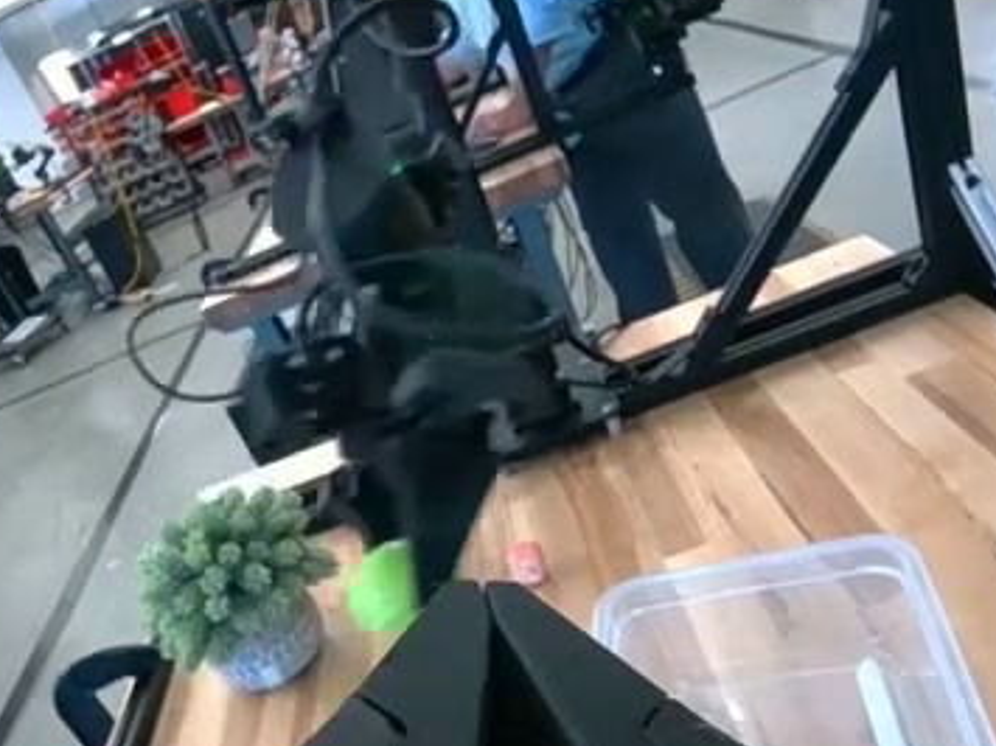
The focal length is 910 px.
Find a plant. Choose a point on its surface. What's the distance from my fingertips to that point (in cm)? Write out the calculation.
Where the fingertips would meet: at (497, 629), depth ≈ 11.0 cm
Plant: at (234, 562), depth ≈ 61.6 cm
Forward = object depth - fingertip depth = 61.6 - 11.0 = 50.6 cm
Right of the fingertips ≈ -13.1 cm
Down from the fingertips ≈ 4.3 cm
Straight-line distance = √(forward² + right² + down²) = √(50.6² + (-13.1)² + 4.3²) = 52.4 cm
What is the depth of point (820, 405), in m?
0.691
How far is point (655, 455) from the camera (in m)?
0.722
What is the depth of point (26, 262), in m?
4.851
